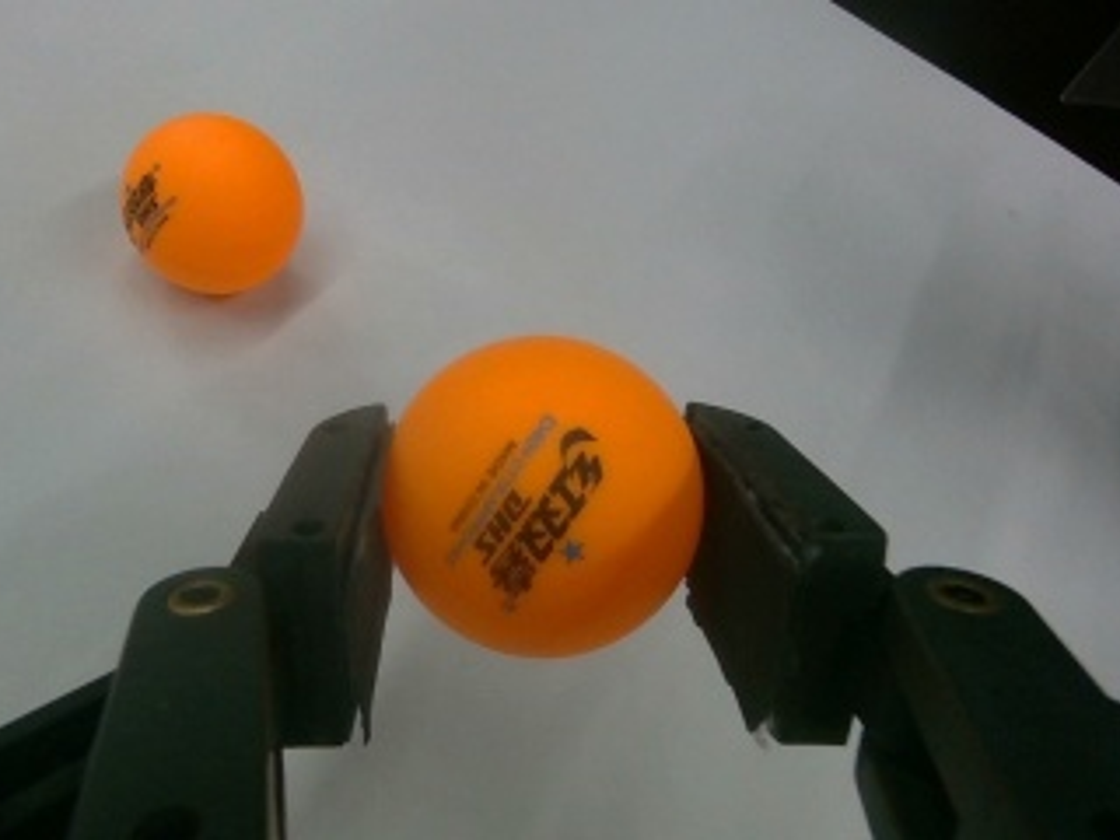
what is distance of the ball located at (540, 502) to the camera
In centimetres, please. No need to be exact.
7
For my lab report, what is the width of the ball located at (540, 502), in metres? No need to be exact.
0.03
